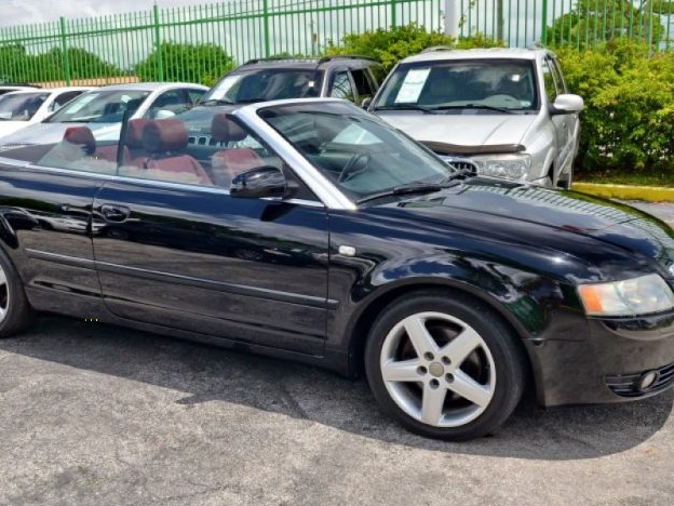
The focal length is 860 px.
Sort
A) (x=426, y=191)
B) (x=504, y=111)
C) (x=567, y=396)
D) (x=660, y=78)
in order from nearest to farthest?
(x=567, y=396) → (x=426, y=191) → (x=504, y=111) → (x=660, y=78)

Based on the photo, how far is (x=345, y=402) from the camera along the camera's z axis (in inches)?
169

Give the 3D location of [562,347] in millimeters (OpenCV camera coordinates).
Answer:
(928, 390, 3605)

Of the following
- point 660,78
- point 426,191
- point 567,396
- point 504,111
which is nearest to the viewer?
point 567,396

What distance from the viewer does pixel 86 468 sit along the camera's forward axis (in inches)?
142

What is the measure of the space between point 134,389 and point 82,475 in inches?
37.5

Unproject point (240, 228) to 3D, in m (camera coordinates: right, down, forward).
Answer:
(-0.47, -0.12, 4.19)

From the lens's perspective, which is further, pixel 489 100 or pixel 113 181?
pixel 489 100

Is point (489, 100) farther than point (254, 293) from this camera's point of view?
Yes

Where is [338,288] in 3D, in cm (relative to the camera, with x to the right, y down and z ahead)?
(1, 16, 397)

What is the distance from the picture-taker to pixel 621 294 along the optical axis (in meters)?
3.63

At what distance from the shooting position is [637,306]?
3.64 meters

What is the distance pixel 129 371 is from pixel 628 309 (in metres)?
2.63

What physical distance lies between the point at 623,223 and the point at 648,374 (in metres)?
0.78

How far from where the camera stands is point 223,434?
12.9 ft

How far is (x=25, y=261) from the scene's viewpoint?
4.95 meters

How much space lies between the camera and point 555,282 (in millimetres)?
3595

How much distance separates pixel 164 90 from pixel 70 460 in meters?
8.35

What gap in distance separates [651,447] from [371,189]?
1.73 metres

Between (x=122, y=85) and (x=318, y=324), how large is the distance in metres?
8.66

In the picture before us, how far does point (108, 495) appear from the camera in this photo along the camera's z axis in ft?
11.0

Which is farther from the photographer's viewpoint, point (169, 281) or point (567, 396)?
point (169, 281)

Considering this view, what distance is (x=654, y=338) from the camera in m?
3.66
